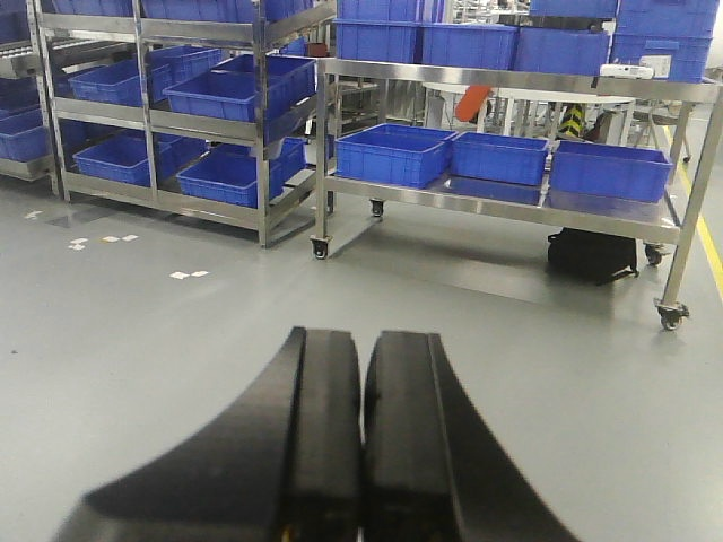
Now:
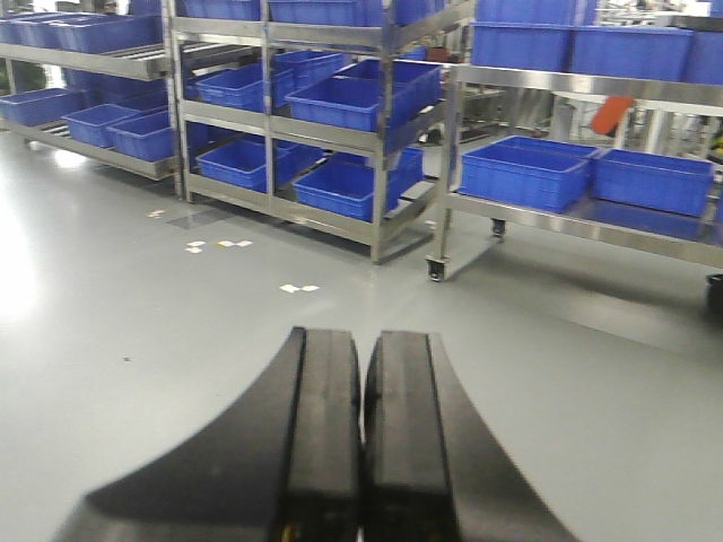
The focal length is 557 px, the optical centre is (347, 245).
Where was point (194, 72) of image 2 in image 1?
[65, 69]
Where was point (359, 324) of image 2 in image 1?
[250, 302]
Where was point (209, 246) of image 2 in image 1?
[93, 242]
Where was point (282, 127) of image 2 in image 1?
[162, 120]
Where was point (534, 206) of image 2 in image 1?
[402, 183]
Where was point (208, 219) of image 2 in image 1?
[90, 217]
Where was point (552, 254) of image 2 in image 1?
[424, 229]
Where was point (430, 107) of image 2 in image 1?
[306, 99]
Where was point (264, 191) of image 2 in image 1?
[148, 185]
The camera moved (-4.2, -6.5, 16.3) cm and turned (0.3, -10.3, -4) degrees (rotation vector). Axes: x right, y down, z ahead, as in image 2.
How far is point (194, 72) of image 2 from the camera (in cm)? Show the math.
Match in image 1: (65, 69)
Lens distortion: small
Without the rotation = (65, 69) rotated by (-0.3, 10.3, 4) degrees = (193, 69)
Parallax in y = 69 - 72 = -3 px, too small to triangulate
Estimated depth ≈ 301.2 cm
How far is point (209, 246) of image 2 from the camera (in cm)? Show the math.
Match in image 1: (93, 242)
Lens distortion: small
Without the rotation = (93, 242) rotated by (-0.3, 10.3, 4) degrees = (207, 232)
Parallax in y = 232 - 246 = -14 px
Pixels from centre = 232 - 245 = -13 px
Depth = (focal length · move down - pixels from centre · move ahead) / parallax = (557 · (-6.5) - (-13) · 16.3) / (-14) = (-3620.5 - (-211.9)) / (-14) = -3408.6 / (-14) = 243.5 cm
